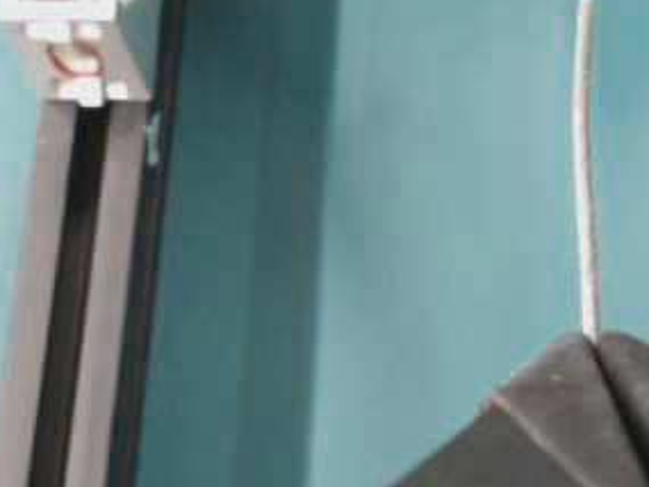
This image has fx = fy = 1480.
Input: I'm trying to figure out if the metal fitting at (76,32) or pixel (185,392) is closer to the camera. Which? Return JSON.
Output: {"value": "metal fitting at (76,32)"}
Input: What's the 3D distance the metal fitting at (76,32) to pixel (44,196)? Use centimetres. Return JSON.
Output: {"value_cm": 3.1}
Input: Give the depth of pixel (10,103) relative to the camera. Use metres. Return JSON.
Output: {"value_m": 0.312}
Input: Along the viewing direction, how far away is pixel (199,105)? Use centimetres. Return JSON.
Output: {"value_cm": 30.7}
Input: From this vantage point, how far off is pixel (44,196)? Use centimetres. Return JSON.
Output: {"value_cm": 26.1}
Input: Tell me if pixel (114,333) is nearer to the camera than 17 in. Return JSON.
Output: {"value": true}
